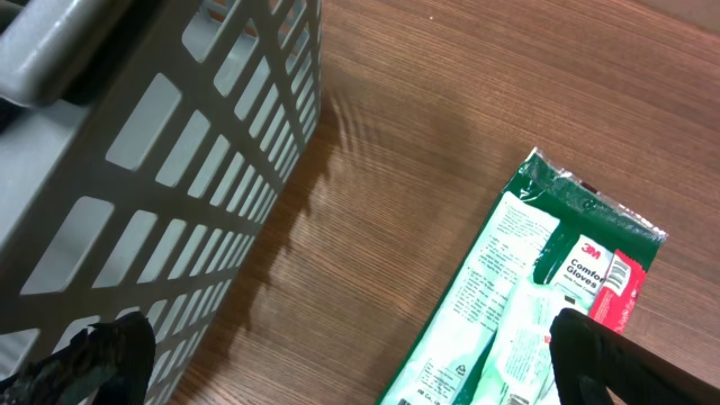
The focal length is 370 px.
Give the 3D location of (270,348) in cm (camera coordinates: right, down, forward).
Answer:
(-7.8, 12.4, 31.3)

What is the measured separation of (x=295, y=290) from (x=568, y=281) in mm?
233

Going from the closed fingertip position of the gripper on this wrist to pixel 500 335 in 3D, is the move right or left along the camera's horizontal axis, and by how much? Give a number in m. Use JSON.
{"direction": "right", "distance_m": 0.110}

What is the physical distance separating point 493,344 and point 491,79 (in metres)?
0.244

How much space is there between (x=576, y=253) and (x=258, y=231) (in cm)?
27.5

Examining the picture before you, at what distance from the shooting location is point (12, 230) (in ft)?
0.292

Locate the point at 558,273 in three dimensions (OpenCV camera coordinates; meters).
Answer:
(0.167, 0.060, 0.307)

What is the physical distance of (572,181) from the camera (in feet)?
1.078

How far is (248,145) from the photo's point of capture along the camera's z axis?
0.677 ft

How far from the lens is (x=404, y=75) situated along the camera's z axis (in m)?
0.357

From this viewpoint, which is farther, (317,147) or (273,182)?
(317,147)

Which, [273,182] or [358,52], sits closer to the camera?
[273,182]

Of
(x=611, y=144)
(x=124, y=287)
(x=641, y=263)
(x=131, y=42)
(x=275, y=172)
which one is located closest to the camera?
(x=131, y=42)

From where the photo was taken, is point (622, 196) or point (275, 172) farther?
point (622, 196)

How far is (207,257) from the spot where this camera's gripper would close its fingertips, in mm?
160

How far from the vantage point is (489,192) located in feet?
1.098

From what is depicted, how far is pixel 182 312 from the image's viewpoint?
0.227 meters

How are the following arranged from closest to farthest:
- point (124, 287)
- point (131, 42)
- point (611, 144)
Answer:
point (131, 42)
point (124, 287)
point (611, 144)

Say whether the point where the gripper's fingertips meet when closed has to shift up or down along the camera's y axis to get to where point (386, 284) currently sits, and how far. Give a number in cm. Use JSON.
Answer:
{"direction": "down", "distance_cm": 3.7}

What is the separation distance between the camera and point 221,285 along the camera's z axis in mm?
281

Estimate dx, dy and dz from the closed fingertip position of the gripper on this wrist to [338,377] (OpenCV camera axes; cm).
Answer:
(-1.9, 11.3, 21.2)

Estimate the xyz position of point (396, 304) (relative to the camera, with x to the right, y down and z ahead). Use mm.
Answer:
(30, 88, 317)

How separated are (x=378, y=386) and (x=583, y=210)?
235mm

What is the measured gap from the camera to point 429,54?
14.24 inches

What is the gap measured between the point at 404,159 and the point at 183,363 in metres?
0.253

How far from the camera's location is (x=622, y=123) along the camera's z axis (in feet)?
1.133

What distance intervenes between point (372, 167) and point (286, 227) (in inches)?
3.82
